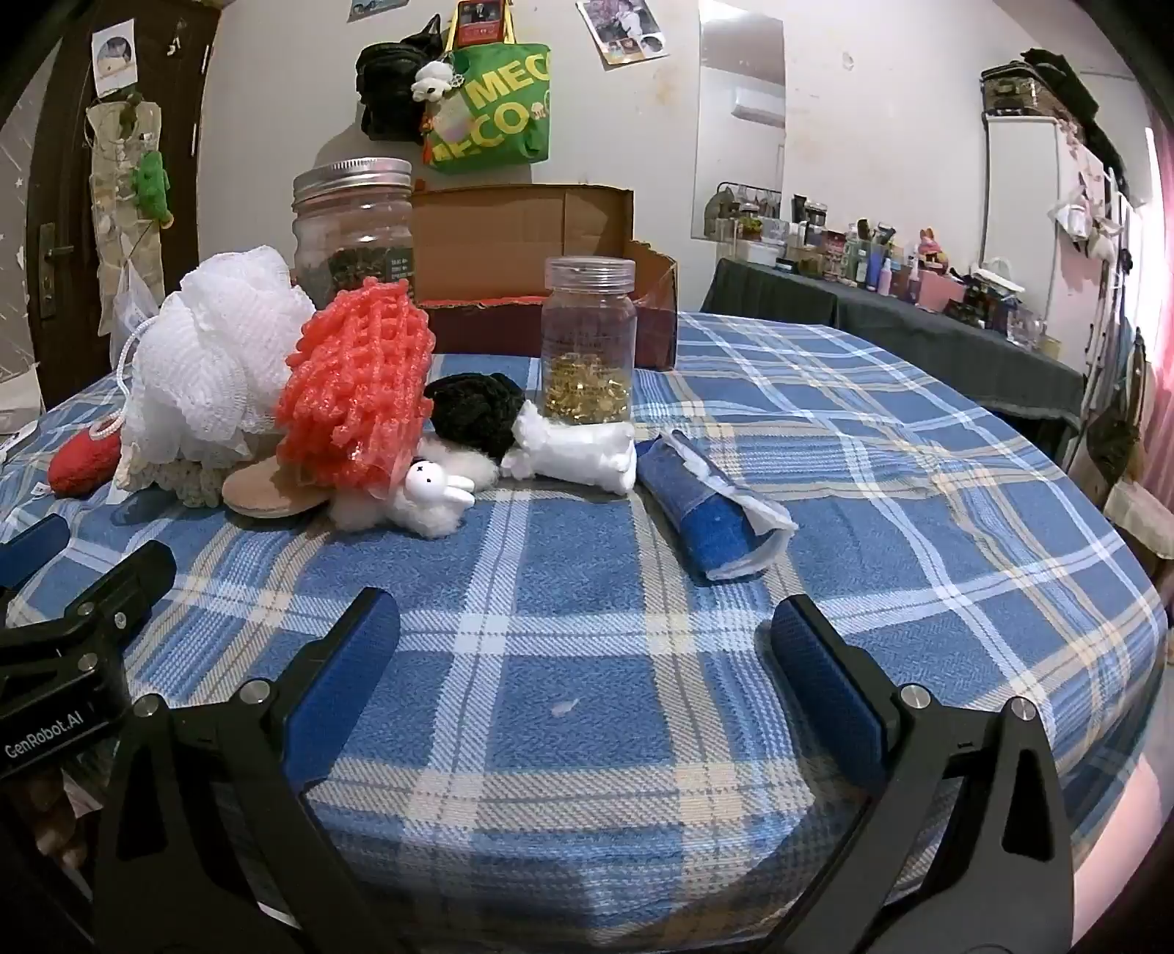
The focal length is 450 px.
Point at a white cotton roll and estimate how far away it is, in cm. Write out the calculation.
Location: (580, 448)
Endpoints: (514, 438), (636, 464)
Size in the image = sqrt((636 - 514)**2 + (464 - 438)**2) = 125 px
Physical size ~ 4.4 cm
Depth = focal length * physical size / size in the image = 450 * 4.4 / 125 = 15.8 cm
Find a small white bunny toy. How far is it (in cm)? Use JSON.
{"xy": [429, 496], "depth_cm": 13.3}
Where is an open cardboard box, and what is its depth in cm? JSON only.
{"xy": [528, 257], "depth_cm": 48.2}
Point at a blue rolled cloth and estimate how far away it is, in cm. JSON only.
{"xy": [711, 507], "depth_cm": 13.2}
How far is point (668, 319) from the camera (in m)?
0.27
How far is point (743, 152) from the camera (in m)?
1.08
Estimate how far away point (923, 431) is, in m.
0.23
